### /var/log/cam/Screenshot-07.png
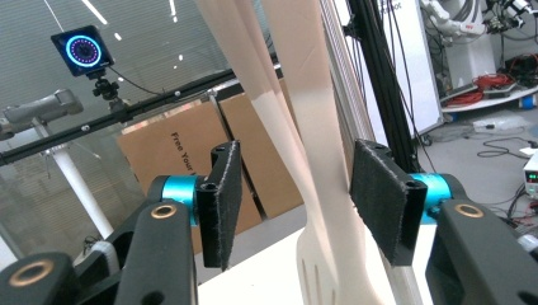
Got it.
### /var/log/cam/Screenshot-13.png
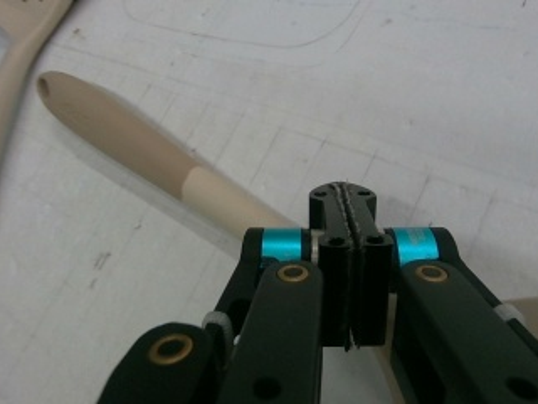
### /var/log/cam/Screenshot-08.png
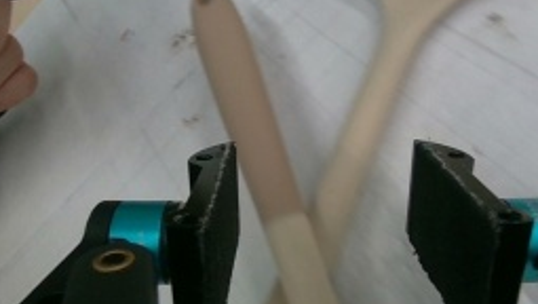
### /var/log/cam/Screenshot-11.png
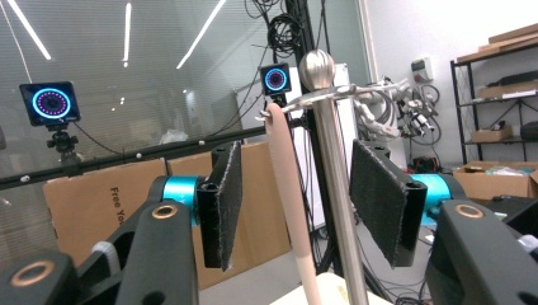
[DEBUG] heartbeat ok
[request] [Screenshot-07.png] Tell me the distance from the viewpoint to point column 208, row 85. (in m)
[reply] 1.09m.
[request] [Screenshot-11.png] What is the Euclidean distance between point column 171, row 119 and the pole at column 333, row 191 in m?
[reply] 2.66m.
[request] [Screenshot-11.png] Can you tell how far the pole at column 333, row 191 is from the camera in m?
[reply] 0.25m.
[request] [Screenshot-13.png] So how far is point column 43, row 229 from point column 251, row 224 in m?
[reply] 0.11m.
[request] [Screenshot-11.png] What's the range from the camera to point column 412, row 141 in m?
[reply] 3.24m.
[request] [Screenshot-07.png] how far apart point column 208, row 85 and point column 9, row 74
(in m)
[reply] 2.09m.
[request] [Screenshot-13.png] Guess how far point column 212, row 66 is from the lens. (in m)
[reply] 0.17m.
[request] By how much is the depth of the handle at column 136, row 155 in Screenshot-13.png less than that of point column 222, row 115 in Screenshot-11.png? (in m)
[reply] 2.79m.
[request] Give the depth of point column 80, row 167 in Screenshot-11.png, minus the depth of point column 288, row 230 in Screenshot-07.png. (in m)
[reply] -0.82m.
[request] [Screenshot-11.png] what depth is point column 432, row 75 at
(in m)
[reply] 2.98m.
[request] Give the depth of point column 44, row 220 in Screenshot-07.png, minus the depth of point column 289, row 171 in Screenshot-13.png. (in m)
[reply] 2.15m.
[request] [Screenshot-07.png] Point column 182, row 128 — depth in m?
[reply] 1.76m.
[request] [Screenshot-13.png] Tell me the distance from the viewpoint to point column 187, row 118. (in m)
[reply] 0.16m.
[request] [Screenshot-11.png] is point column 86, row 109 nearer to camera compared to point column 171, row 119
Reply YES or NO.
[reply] YES.
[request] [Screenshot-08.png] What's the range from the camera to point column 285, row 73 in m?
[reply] 0.21m.
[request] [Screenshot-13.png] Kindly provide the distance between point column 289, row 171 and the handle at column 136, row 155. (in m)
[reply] 0.07m.
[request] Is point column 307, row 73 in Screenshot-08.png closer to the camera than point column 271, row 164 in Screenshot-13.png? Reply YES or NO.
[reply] NO.
